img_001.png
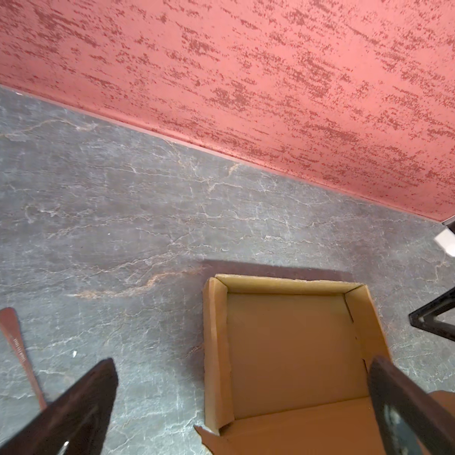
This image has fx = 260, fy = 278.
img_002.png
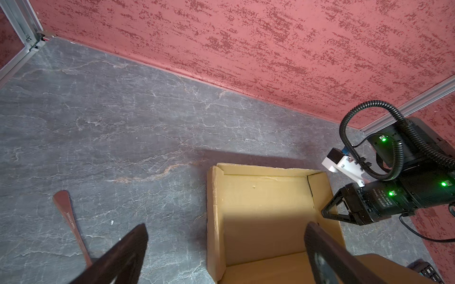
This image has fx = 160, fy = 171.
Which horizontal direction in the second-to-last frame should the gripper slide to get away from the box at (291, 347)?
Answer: left
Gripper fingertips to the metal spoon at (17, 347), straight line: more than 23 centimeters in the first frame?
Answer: yep
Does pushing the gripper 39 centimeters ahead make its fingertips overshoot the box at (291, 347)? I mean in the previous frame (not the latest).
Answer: yep
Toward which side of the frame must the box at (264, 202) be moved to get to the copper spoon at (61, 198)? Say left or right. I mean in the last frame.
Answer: left
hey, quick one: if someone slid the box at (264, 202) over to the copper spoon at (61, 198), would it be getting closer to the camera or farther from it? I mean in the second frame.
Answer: closer
